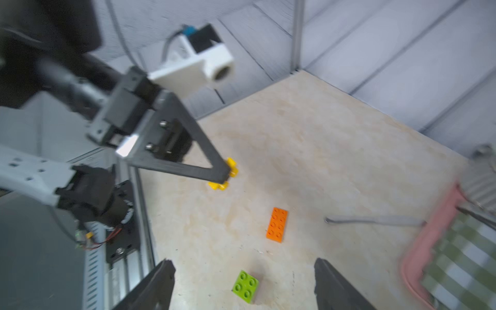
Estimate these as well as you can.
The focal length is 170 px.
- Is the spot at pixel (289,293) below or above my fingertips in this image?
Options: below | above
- below
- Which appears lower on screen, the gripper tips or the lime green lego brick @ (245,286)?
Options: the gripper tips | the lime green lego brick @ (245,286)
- the lime green lego brick @ (245,286)
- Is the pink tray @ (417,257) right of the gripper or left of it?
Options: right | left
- right
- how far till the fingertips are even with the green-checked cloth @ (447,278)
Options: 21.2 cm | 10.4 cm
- 10.4 cm
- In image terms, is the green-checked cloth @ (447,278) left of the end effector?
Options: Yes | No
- No
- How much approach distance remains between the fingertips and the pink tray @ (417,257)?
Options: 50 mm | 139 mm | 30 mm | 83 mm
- 139 mm
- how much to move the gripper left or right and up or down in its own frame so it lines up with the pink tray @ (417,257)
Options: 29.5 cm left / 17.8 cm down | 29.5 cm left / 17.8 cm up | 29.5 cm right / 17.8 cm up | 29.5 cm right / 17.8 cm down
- 29.5 cm right / 17.8 cm down
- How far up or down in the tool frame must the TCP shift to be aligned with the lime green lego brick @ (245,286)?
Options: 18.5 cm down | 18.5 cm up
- 18.5 cm down
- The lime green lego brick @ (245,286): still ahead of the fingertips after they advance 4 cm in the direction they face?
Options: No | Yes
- Yes
